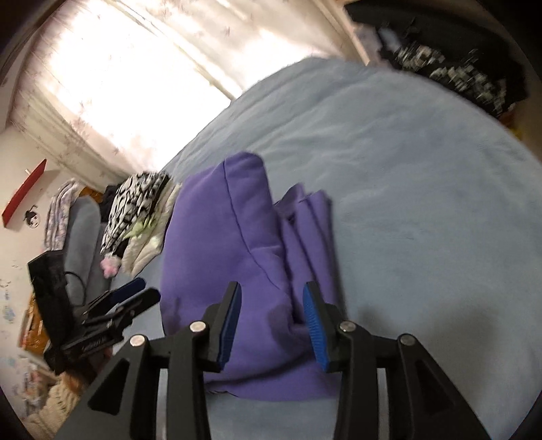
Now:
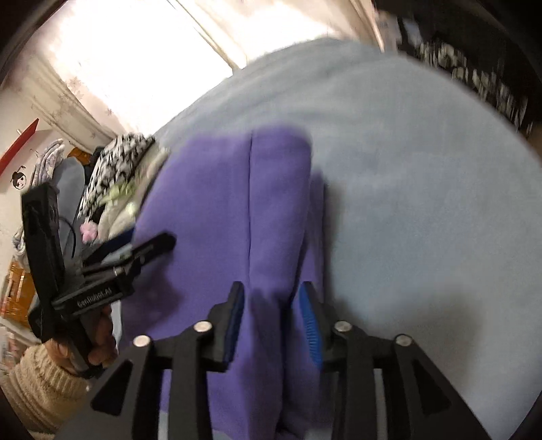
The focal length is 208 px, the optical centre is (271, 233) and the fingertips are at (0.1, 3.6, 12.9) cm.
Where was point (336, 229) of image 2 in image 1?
[343, 241]
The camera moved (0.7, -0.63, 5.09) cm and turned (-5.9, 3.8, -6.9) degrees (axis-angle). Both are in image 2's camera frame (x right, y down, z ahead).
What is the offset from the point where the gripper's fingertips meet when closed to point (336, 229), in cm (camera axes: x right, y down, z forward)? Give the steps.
Same point in image 1: (343, 241)
Lens distortion: small
Corrected for the turn = (343, 241) rotated by (5.9, -3.8, 6.9) degrees = (328, 227)
Parallax in x = 328 − 336 = -8 px, too small to triangulate
Depth ≈ 19.0 cm
Right of the camera ≈ 6.1 cm
Down from the camera ≈ -0.4 cm
From the fingertips = (right, down, depth) − fingertips = (6.1, -0.4, 19.0) − (0.1, 3.6, 12.9) = (6.0, -4.0, 6.1) cm
Between the fingers? no
